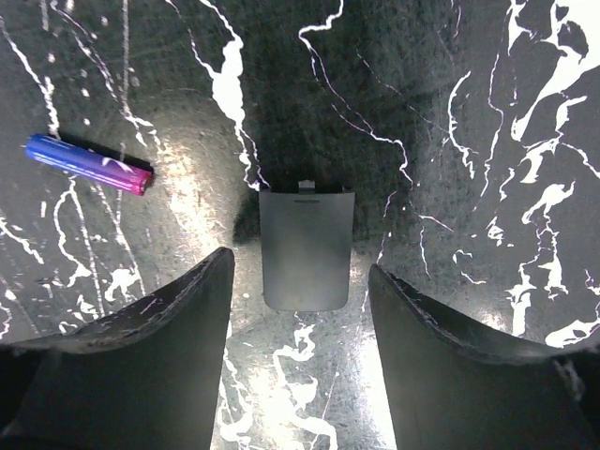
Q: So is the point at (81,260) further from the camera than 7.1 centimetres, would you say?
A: Yes.
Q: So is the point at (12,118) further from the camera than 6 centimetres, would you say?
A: Yes.
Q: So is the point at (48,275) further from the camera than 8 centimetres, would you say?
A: Yes.
